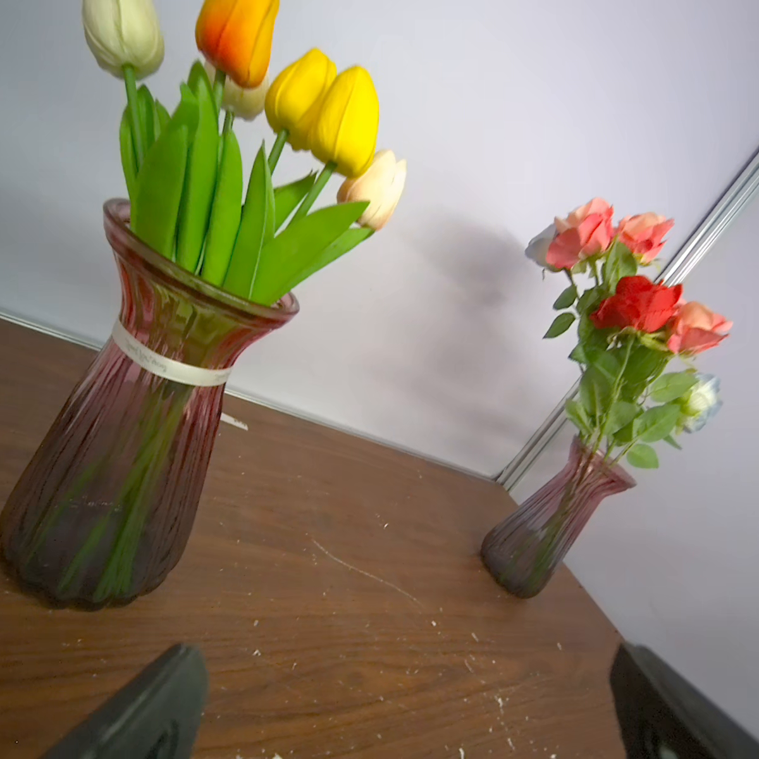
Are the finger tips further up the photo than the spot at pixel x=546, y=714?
yes
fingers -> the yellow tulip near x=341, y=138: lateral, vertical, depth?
left: 3 cm / up: 11 cm / forward: 18 cm
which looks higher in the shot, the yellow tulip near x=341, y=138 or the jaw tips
the yellow tulip near x=341, y=138
